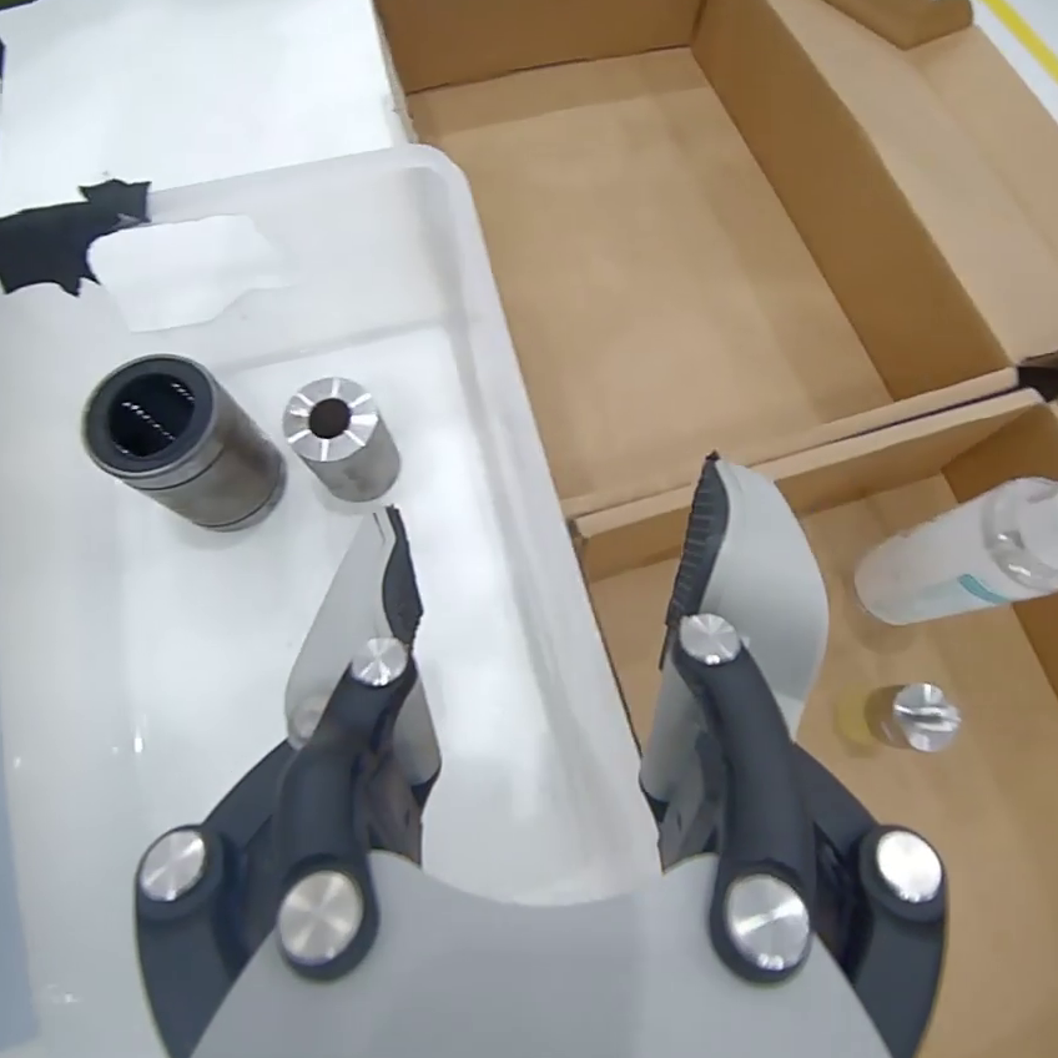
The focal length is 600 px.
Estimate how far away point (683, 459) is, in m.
0.297
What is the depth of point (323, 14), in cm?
39.6
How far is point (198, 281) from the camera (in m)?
0.257
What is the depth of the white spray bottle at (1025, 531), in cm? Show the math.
Actual size ≈ 4.0 cm
Endpoints: (1014, 480), (1039, 596)
Apparent size = √((1039 − 1014)² + (596 − 480)²) = 119 px
Depth = focal length × actual size / apparent size = 600 × 4.0 / 119 = 20.2 cm
